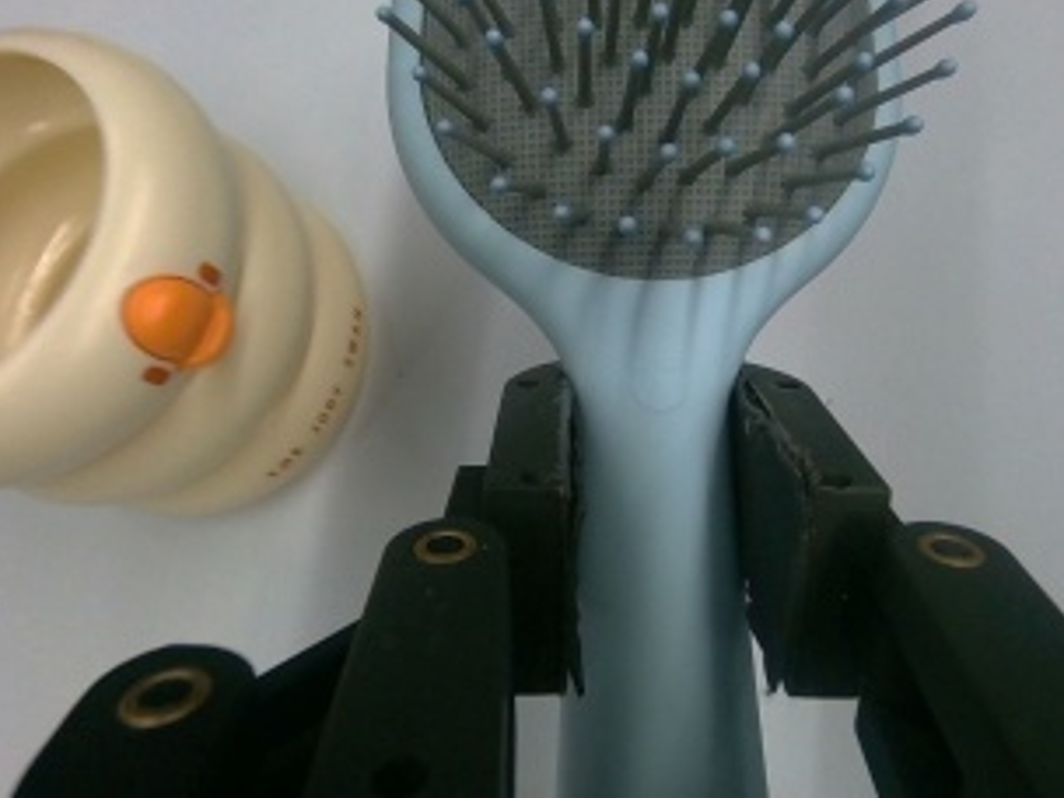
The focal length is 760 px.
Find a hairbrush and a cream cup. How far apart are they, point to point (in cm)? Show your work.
Hairbrush: at (649, 124), depth ≈ 8.2 cm
Cream cup: at (103, 295), depth ≈ 13.9 cm
Difference in the image plane ≈ 9.6 cm
Depth difference = 13.9 − 8.2 = 5.7 cm
Straight-line distance = √(difference in the image plane² + depth difference²) = √(9.6² + 5.7²) = 11.2 cm
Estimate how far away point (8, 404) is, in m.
0.138
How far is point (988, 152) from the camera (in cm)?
21.8
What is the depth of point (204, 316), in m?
0.150
